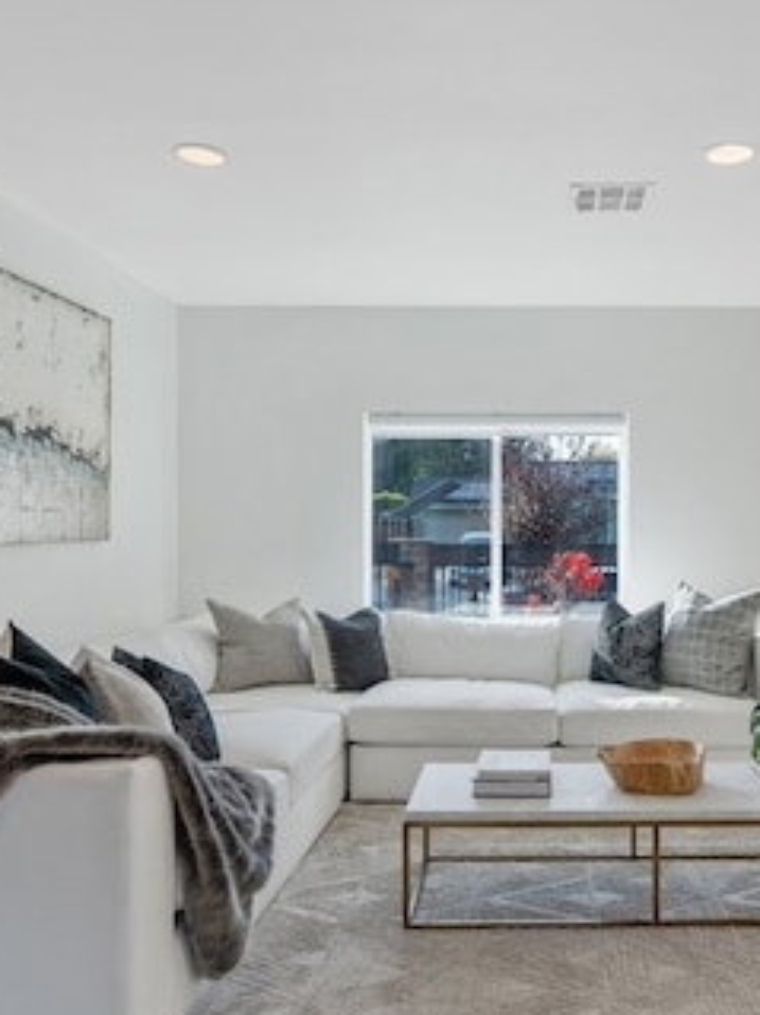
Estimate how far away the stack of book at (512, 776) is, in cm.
312.3
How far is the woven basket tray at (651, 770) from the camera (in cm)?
314.3
